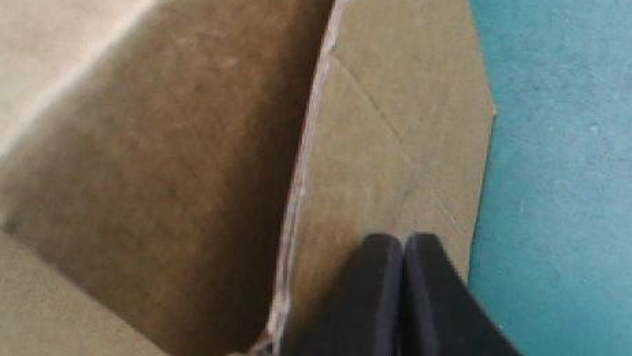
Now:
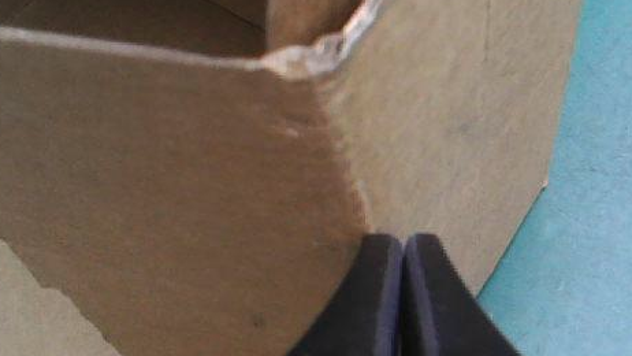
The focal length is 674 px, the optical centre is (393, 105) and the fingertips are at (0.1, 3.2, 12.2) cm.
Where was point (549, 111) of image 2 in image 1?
[474, 79]
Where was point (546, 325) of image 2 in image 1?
[513, 246]
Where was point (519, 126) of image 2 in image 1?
[452, 121]
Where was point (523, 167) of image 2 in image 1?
[468, 136]
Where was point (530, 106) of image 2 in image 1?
[454, 99]
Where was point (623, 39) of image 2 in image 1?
out of view
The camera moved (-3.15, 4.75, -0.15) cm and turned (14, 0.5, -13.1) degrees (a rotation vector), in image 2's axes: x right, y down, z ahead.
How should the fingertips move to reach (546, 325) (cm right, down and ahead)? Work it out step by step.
Match in image 1: (513, 246)
Lens distortion: small
Corrected for the turn = (513, 246) rotated by (-14, -0.5, 13.1) degrees = (460, 455)
Shift in y = 455 - 325 = 130 px
Pixels from centre = 455 - 105 = 350 px
Depth = (focal length * move down - pixels from centre * move ahead) / shift = (674 * 4.75 - 350 * (-0.15)) / 130 = (3201.5 - (-52.5)) / 130 = 3254 / 130 = 25.0 cm
Right of the camera = (x - centre x) * depth / focal length = (546 - 393) * 25.0 / 674 = 5.7 cm
Down from the camera = (y - centre y) * depth / focal length = (325 - 105) * 25.0 / 674 = 8.2 cm
Offset = (right, down, depth) - fingertips = (5.7, 8.2, 25.0) - (0.1, 3.2, 12.2) = (5.6, 5.0, 12.8) cm
Between the fingers? no
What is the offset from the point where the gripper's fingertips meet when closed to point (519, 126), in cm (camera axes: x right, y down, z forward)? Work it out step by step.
Match in image 1: (452, 121)
Lens distortion: small
Corrected for the turn = (452, 121) rotated by (-14, -0.5, 13.1) degrees = (424, 302)
Shift in y = 302 - 126 = 176 px
Pixels from centre = 302 - 105 = 197 px
Depth = (focal length * move down - pixels from centre * move ahead) / shift = (674 * 4.75 - 197 * (-0.15)) / 176 = (3201.5 - (-29.55)) / 176 = 3231.05 / 176 = 18.4 cm
Right of the camera = (x - centre x) * depth / focal length = (519 - 393) * 18.4 / 674 = 3.4 cm
Down from the camera = (y - centre y) * depth / focal length = (126 - 105) * 18.4 / 674 = 0.6 cm
Offset = (right, down, depth) - fingertips = (3.4, 0.6, 18.4) - (0.1, 3.2, 12.2) = (3.3, -2.6, 6.2) cm
Between the fingers? no
